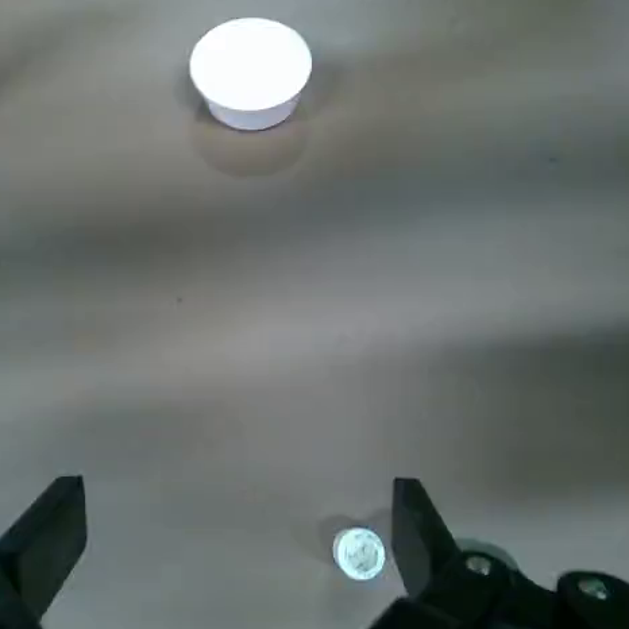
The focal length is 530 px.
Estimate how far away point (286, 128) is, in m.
0.54
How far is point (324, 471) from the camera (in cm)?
42.6
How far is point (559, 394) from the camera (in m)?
0.45
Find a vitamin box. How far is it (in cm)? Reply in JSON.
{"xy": [359, 554], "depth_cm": 36.9}
